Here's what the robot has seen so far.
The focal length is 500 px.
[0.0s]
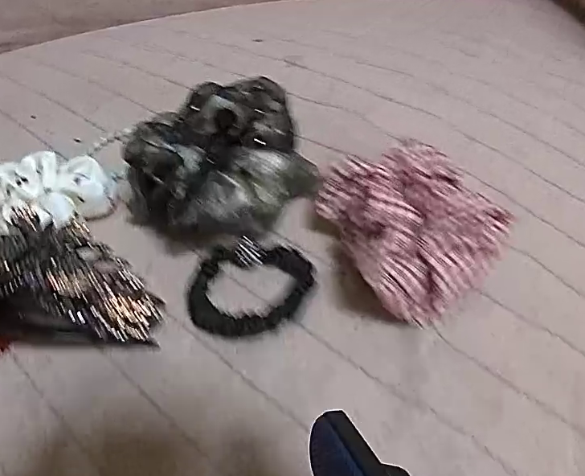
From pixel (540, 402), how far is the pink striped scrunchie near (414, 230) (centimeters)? 9.0
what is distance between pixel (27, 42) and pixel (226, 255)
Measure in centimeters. 43.2
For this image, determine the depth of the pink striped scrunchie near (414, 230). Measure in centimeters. 20.4
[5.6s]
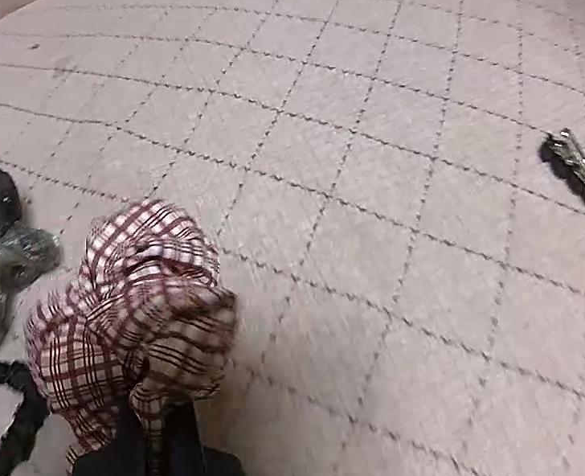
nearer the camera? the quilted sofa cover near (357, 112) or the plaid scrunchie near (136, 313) plaid scrunchie
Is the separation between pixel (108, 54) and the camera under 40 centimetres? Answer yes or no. Yes.
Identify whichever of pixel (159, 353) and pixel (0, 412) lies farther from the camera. pixel (0, 412)
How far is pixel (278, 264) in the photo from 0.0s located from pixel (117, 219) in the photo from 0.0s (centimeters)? 9.6
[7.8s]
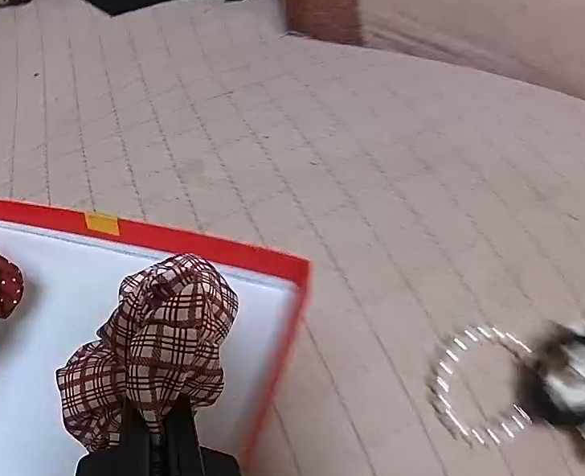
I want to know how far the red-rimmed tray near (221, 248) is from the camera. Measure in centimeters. 27.9
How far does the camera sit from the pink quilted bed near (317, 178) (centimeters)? 35.1
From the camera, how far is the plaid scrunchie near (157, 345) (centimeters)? 11.1
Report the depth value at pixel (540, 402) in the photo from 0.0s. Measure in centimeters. 17.9
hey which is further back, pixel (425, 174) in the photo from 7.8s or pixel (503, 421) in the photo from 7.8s pixel (425, 174) in the photo from 7.8s
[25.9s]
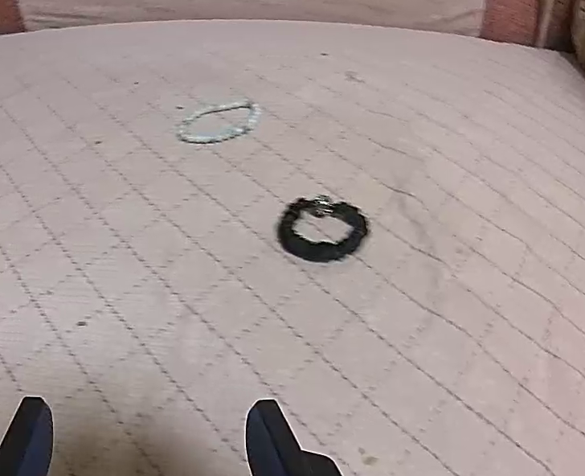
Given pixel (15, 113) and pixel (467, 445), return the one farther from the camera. pixel (15, 113)
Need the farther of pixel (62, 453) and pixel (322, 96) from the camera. pixel (322, 96)
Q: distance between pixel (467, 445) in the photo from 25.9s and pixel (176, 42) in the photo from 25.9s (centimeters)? 46.8
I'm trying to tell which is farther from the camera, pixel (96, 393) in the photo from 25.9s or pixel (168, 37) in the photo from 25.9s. pixel (168, 37) in the photo from 25.9s
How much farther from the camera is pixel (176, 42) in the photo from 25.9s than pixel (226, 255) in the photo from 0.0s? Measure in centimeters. 26.6
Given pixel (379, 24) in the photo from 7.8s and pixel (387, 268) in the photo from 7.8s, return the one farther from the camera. pixel (379, 24) in the photo from 7.8s
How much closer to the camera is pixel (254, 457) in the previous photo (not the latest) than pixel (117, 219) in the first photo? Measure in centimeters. 3.5
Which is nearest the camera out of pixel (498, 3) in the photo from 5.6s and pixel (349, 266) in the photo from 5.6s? pixel (349, 266) in the photo from 5.6s
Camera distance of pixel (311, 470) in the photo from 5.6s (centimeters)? 12.9
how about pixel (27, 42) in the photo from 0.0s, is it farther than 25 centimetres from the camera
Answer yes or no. Yes.
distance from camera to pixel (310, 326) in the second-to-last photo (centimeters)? 27.2
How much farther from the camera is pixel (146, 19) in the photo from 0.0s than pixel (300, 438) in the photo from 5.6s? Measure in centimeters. 35.5
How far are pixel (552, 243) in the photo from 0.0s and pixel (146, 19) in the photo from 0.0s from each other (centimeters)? 45.2
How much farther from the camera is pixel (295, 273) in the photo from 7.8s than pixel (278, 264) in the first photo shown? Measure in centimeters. 4.0
